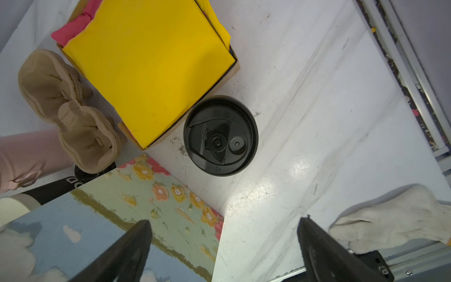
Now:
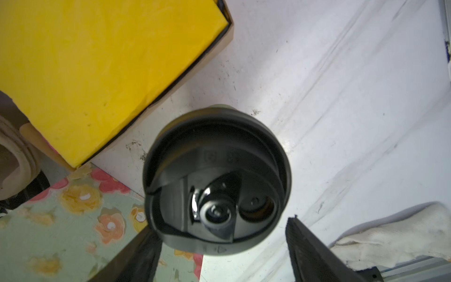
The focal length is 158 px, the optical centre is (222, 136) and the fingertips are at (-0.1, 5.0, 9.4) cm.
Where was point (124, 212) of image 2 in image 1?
[167, 186]
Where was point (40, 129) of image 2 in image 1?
[127, 125]
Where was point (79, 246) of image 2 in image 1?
[144, 196]
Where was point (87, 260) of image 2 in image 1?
[149, 205]
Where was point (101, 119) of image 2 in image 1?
[162, 117]
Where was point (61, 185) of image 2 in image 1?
[132, 162]
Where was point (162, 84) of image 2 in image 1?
[198, 96]
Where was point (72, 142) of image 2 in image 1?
[144, 132]
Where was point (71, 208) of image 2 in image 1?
[138, 175]
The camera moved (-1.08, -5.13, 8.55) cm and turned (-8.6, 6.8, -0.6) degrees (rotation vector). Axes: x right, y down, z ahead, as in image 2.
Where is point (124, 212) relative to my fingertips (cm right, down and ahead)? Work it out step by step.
In image 1: (167, 186)
Lens distortion: small
With the camera's turn undone = (167, 186) rotated by (8.6, -6.8, 0.6) degrees = (147, 162)
Parallax in y = 162 - 212 = -50 px
Pixels from centre = 162 - 136 = 26 px
Depth = (focal length * move down - pixels from centre * move ahead) / parallax = (158 * (-5.13) - 26 * 8.55) / (-50) = (-810.54 - 222.3) / (-50) = -1032.84 / (-50) = 20.7 cm
Right of the camera ~ -12.9 cm
Down from the camera ~ 9.3 cm
Offset = (right, down, depth) - fingertips = (-12.9, 9.3, 20.7) - (-0.1, 5.0, 9.4) = (-12.8, 4.3, 11.3) cm
Between the fingers? no
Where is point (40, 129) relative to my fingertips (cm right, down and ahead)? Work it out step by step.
In image 1: (127, 125)
Lens distortion: small
With the camera's turn undone = (127, 125) rotated by (8.6, -6.8, 0.6) degrees = (97, 97)
Parallax in x = 97 - 40 = 57 px
Pixels from centre = 97 - 222 = -125 px
Depth = (focal length * move right - pixels from centre * move ahead) / parallax = (158 * (-1.08) - (-125) * 8.55) / 57 = (-170.64 - (-1068.75)) / 57 = 898.11 / 57 = 15.8 cm
Right of the camera = (x - centre x) * depth / focal length = (40 - 222) * 15.8 / 158 = -18.2 cm
Down from the camera = (y - centre y) * depth / focal length = (129 - 136) * 15.8 / 158 = -0.7 cm
Offset = (right, down, depth) - fingertips = (-18.2, -0.7, 15.8) - (-0.1, 5.0, 9.4) = (-18.1, -5.7, 6.4) cm
Between the fingers? no
